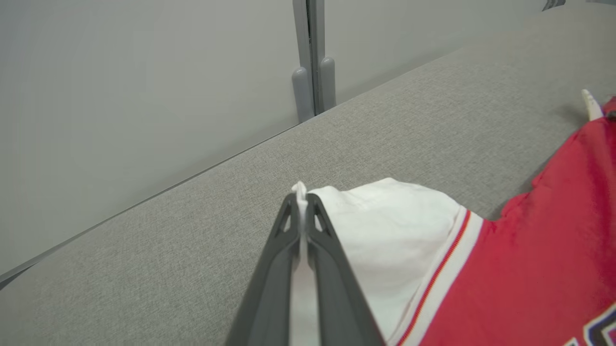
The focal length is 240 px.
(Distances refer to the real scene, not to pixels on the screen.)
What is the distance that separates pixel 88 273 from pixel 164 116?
1.067 feet

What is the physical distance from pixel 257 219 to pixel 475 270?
0.544ft

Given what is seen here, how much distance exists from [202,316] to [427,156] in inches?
9.00

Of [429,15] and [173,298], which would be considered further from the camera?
[429,15]

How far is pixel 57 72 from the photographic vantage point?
0.311 meters

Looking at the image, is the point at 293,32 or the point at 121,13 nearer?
the point at 121,13

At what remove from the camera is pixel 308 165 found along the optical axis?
232 mm

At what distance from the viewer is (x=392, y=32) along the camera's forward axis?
57.1 centimetres

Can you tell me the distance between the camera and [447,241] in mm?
154

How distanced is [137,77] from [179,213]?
293 mm

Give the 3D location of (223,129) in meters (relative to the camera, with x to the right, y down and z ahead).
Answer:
(-0.189, -0.125, 0.523)

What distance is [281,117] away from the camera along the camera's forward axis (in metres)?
0.584

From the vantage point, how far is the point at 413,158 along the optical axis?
0.217 m

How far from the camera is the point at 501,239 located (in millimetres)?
159

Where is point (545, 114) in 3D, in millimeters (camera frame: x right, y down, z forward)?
(246, -73, 230)

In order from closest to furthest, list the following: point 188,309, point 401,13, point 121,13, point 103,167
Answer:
point 188,309 → point 121,13 → point 103,167 → point 401,13

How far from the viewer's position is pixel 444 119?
9.48 inches

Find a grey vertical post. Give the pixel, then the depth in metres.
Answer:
[306, 58], 0.509 metres
